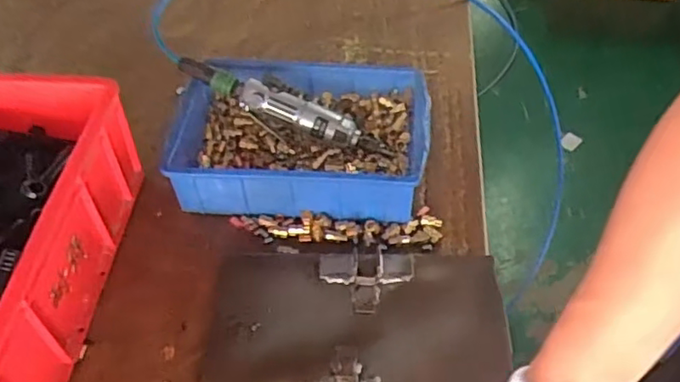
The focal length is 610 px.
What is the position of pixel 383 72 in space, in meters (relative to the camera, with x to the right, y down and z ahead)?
(0.056, -0.153, 0.782)

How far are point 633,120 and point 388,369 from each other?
1.569m

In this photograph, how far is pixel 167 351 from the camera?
0.624 metres

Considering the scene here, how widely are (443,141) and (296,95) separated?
210 mm

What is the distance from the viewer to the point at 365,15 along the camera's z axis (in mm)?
975

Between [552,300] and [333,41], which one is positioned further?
[552,300]

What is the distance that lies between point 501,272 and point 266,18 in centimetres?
93.4

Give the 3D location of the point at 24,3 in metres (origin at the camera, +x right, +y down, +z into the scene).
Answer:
(-0.615, -0.365, 1.185)

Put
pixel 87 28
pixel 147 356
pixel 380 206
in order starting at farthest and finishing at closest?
pixel 87 28 > pixel 380 206 > pixel 147 356

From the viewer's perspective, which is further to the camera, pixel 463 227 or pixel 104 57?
pixel 104 57

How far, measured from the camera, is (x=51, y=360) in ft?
1.943

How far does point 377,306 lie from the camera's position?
0.636m

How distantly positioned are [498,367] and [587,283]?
0.229 meters

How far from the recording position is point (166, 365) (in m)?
0.615

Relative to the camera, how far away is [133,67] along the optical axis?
0.945m

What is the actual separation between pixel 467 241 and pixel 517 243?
3.153 ft

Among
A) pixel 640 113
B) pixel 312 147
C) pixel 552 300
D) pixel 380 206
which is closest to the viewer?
pixel 380 206

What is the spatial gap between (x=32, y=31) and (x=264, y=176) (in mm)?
849

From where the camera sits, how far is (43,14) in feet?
3.962

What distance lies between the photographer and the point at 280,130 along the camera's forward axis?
0.785 m

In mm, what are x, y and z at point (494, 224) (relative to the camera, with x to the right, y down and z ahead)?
(419, 91, 1651)

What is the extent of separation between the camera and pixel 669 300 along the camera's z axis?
36.9 cm
